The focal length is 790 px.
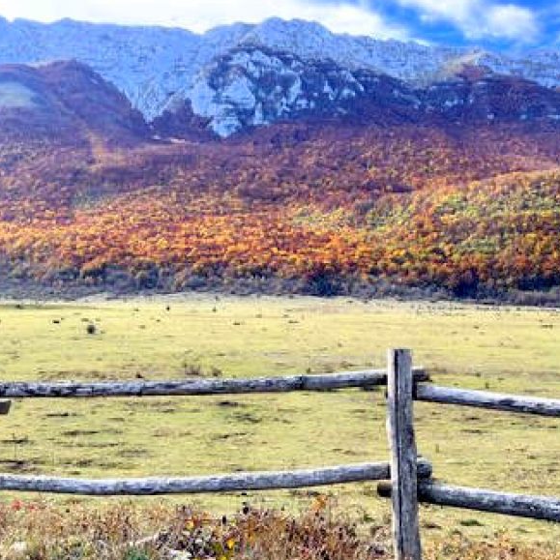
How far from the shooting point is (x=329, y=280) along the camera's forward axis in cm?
5131

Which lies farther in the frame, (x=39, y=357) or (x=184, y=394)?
(x=39, y=357)

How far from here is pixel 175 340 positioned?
88.3 feet

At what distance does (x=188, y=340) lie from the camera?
88.4 ft

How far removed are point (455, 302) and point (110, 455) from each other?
3829cm

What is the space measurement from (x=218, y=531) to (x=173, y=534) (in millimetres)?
464

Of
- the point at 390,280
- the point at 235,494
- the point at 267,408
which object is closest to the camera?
the point at 235,494

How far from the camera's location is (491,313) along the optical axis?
41667 mm

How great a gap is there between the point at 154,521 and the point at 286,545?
1.65 m

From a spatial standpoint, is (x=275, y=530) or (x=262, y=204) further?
(x=262, y=204)

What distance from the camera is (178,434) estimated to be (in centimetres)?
1439

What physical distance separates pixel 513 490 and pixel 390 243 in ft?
157

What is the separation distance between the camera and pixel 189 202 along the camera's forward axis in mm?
73098

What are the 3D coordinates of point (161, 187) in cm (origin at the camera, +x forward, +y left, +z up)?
(7725, 1167, 910)

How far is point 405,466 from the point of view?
20.3 feet

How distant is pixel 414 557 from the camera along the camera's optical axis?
20.3ft

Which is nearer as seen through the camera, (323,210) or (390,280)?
(390,280)

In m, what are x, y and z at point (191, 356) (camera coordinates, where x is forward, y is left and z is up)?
(23.17, 2.62, -2.25)

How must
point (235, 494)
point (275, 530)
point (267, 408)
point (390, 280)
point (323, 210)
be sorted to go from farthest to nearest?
point (323, 210) → point (390, 280) → point (267, 408) → point (235, 494) → point (275, 530)

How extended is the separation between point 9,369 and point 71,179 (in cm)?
6058

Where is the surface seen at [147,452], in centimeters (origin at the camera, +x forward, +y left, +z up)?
(1299, 220, -286)

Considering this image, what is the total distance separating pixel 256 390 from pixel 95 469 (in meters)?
6.19

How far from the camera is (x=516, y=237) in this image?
2176 inches
